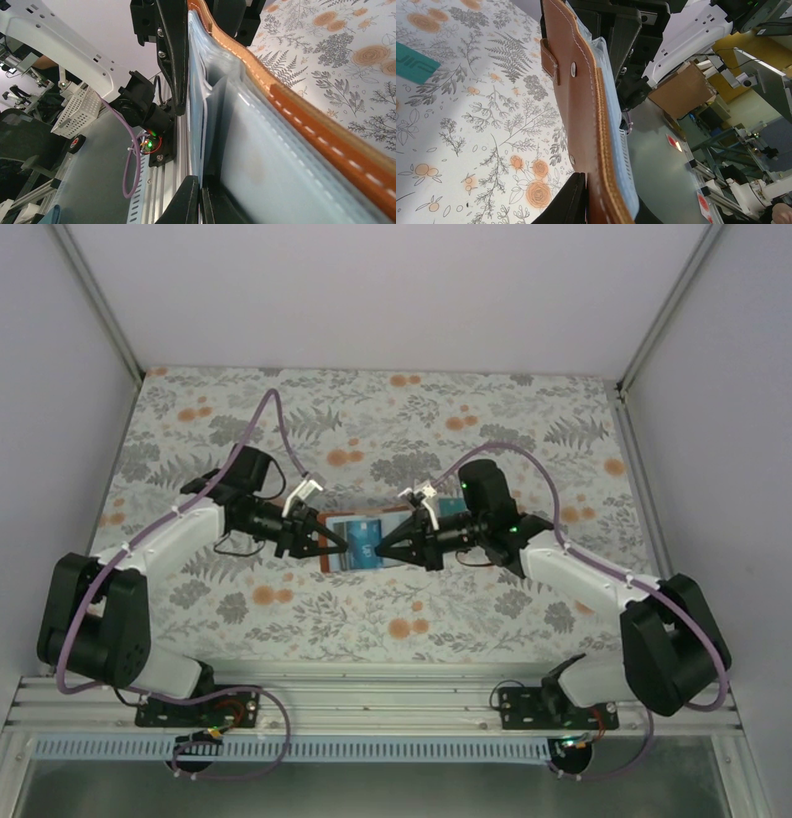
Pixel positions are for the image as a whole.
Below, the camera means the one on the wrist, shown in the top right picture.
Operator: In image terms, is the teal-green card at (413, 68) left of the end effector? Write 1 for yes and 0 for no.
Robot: 1
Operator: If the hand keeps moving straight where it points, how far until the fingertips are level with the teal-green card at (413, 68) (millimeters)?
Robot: 195 mm forward.
